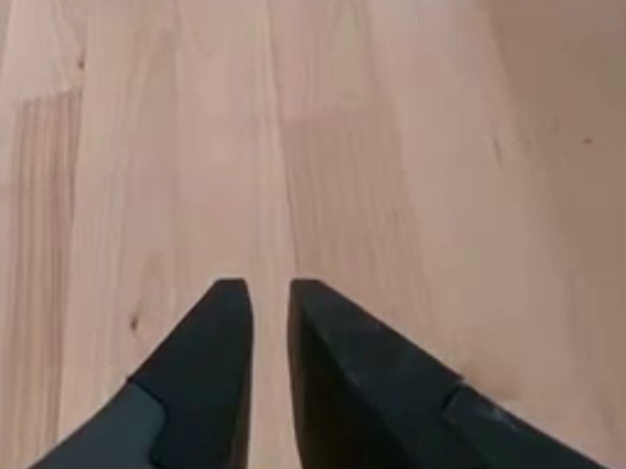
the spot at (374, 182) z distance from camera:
12.6 inches
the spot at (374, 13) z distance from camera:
14.3 inches
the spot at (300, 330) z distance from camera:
3.9 inches
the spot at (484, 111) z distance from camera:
13.0 inches
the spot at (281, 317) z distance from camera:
11.8 inches
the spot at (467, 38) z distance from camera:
13.7 inches
